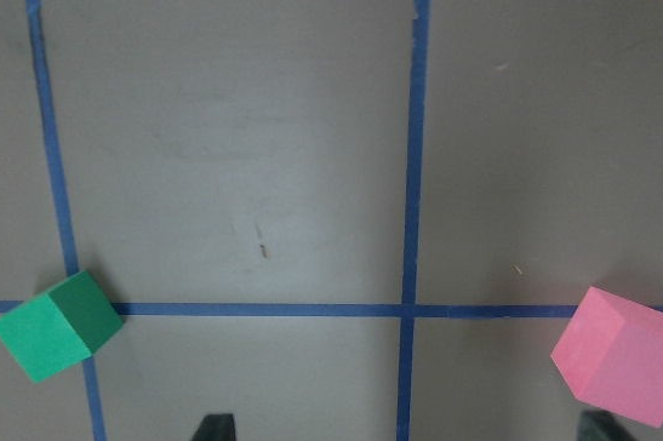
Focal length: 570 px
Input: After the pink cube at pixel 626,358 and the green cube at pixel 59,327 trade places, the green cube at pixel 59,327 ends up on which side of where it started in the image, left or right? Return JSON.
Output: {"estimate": "right"}
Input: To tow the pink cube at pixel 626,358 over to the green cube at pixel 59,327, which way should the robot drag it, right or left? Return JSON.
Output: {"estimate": "left"}
